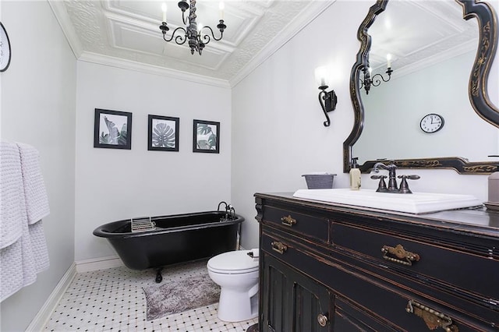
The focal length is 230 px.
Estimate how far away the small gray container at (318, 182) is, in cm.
163.0
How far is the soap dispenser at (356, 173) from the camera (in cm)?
138.1
